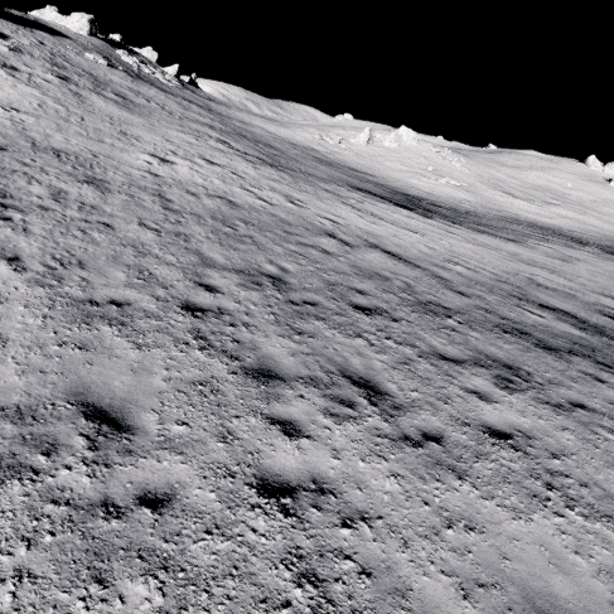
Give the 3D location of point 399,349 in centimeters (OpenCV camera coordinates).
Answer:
(191, 88, 859)

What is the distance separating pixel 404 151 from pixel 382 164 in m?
7.89

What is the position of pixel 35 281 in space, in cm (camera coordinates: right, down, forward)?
(-496, -47, 713)

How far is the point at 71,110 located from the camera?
20.9 meters

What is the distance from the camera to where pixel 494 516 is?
17.5 ft

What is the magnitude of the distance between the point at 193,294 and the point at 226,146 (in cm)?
2097

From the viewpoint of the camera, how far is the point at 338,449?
560 centimetres

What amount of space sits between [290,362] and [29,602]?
457 cm

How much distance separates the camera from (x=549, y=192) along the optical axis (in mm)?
61918

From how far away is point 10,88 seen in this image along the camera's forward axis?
20481 mm

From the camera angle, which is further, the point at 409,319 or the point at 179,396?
the point at 409,319

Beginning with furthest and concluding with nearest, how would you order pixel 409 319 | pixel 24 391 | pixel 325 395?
pixel 409 319 → pixel 325 395 → pixel 24 391

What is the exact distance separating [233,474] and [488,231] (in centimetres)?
2832

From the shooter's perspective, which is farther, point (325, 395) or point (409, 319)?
point (409, 319)

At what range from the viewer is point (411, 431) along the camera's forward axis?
635cm

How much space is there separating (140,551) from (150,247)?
7422 millimetres

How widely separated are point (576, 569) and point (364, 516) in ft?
8.35

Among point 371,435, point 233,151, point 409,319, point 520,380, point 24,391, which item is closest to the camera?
point 24,391

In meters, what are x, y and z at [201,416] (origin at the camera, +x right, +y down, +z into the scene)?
(-1.43, 1.47, 5.43)

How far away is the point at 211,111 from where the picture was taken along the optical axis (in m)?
43.8

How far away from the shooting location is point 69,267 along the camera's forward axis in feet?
25.8

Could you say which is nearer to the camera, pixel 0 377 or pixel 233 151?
pixel 0 377

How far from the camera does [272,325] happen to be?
8067 mm
